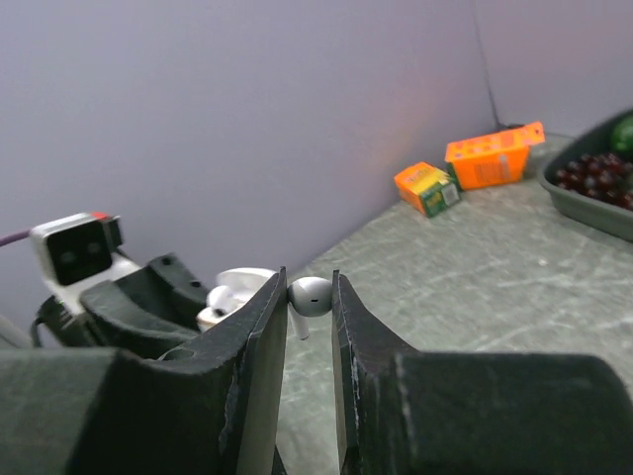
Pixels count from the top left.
How much distance separates the camera from the spot at pixel column 539, row 16 (millimetres)? Reply in plain English.
Answer:
Estimated at 673 millimetres.
How far from the camera would you say the spot at pixel column 248, row 162 is (millimetres)? Reply in plain English.
Answer:
Depth: 689 millimetres.
Estimate how far from the lens the spot at pixel column 450, row 455 is. [millimetres] Reply in plain English.
Answer:
It's roughly 29 millimetres from the lens.
What's the camera depth reading for the spot at pixel column 434, row 228 (millimetres)? Reply in plain English.
Answer:
It's 693 millimetres away.
Which object lies further away from the lens, the spot at pixel column 30, row 21 or the spot at pixel column 223, row 158? Reply in plain English.
Answer:
That's the spot at pixel column 223, row 158.
Need depth of the spot at pixel column 278, row 187 from the camera. [millimetres] Reply in plain English.
Answer:
Around 728 millimetres.
Based on this photo, what's the distance between the spot at pixel column 539, row 16 and the spot at pixel column 223, row 158 (millimetres)? Reply in plain English.
Answer:
My estimate is 605 millimetres.
